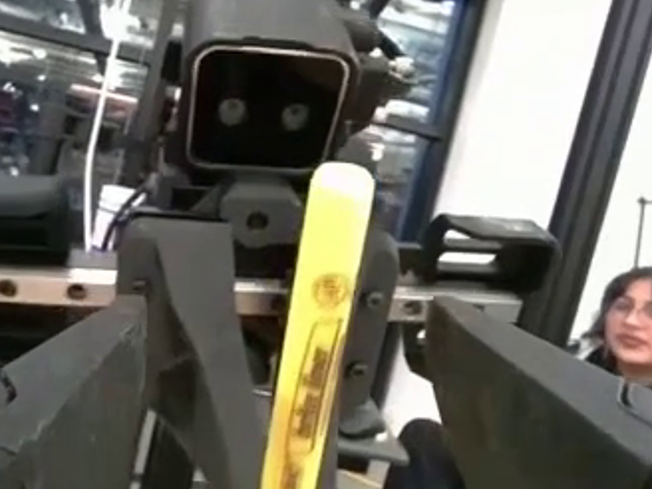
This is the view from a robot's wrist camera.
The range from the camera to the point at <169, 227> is 0.18 meters.
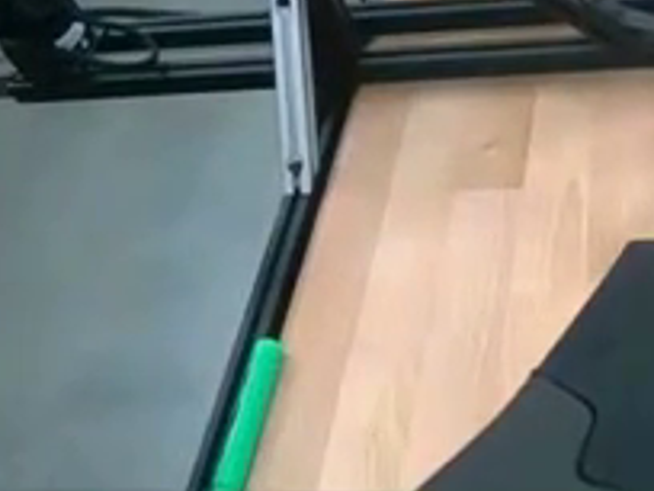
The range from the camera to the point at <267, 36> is 0.83 meters.
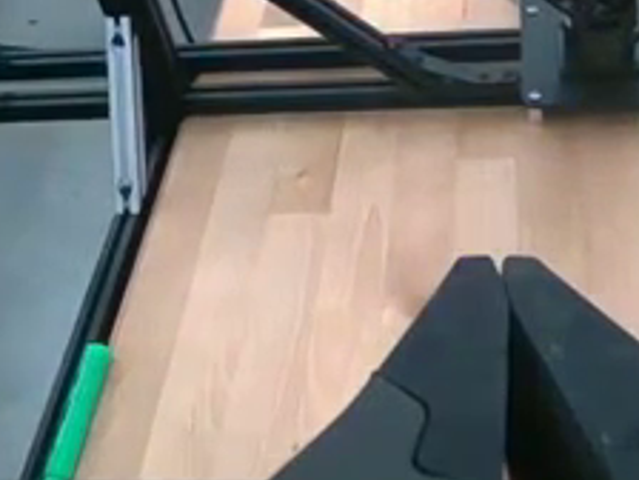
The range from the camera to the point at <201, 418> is 0.60 meters.
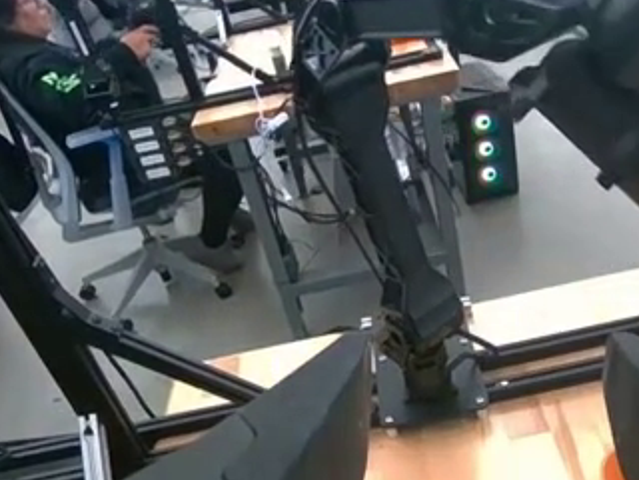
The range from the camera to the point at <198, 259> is 2.72 meters.
